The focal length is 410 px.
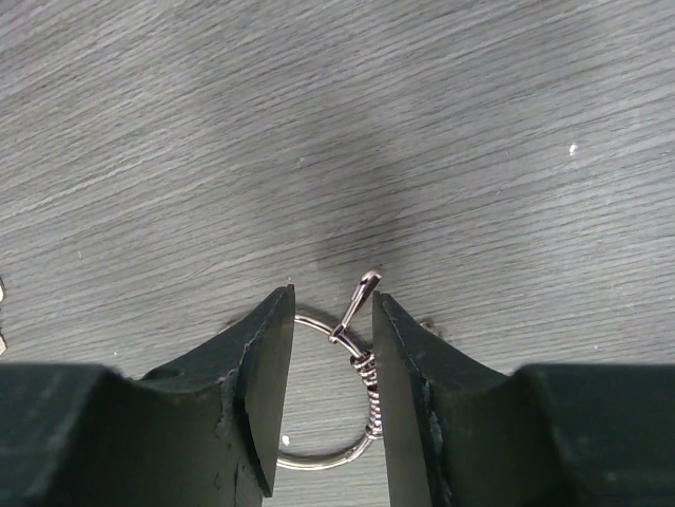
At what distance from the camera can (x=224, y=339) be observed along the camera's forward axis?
0.321ft

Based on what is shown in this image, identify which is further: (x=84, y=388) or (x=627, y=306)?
(x=627, y=306)

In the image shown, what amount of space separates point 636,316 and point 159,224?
0.19m

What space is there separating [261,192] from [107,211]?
0.07 m

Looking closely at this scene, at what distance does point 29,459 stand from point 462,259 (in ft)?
0.46

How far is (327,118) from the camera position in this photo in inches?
5.86

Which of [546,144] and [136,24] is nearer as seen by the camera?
[546,144]

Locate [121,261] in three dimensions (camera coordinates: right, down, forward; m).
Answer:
(-0.100, 0.004, 0.188)

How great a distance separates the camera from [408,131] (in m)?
0.14

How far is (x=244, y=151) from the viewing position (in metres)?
0.16

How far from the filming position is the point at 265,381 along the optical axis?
0.09 meters

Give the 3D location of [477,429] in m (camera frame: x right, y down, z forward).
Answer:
(0.016, 0.021, 0.048)

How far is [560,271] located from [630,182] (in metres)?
0.04

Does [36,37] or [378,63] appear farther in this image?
[36,37]

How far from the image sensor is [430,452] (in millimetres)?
61

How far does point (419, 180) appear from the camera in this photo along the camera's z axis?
0.484 ft

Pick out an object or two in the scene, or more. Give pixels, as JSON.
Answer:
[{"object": "keyring", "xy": [316, 461]}]

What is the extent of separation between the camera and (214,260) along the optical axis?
177 mm
